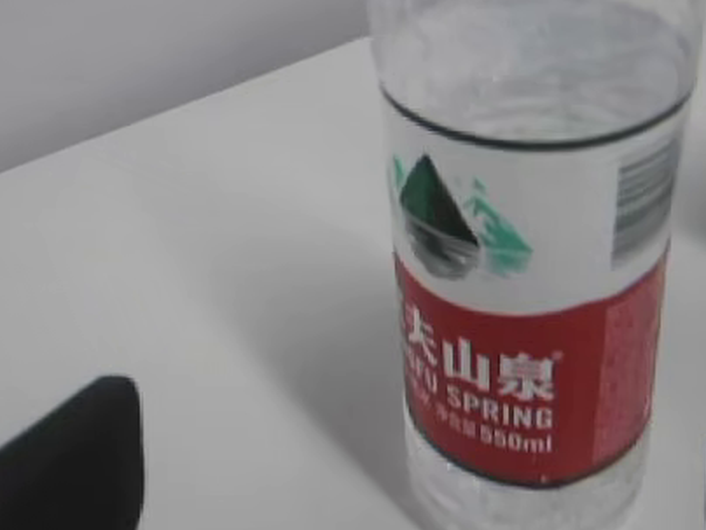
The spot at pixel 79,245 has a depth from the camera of 34.2 centimetres.
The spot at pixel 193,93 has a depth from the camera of 45.6 centimetres.
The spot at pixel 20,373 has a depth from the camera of 28.9 centimetres.
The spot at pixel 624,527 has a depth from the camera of 21.9 centimetres.
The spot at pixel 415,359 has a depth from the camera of 19.3 centimetres.
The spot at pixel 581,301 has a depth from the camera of 16.0 centimetres.
